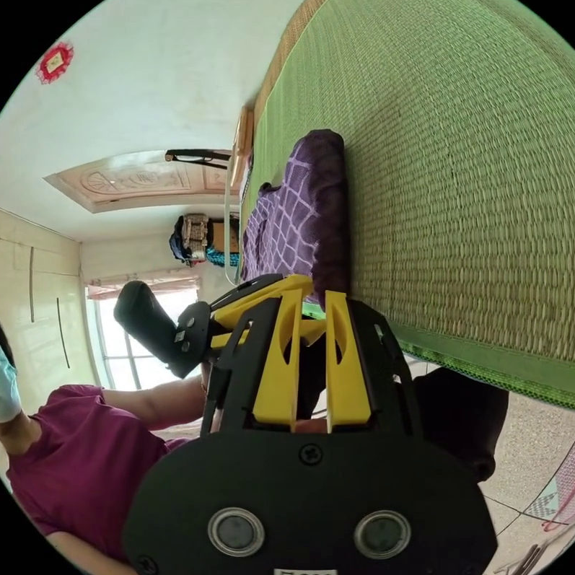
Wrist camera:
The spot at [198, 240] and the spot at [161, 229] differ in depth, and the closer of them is the spot at [198, 240].
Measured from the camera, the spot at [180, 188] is 3.09 m away.
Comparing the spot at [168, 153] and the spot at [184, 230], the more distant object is the spot at [184, 230].
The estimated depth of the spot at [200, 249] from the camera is 3.92 m.
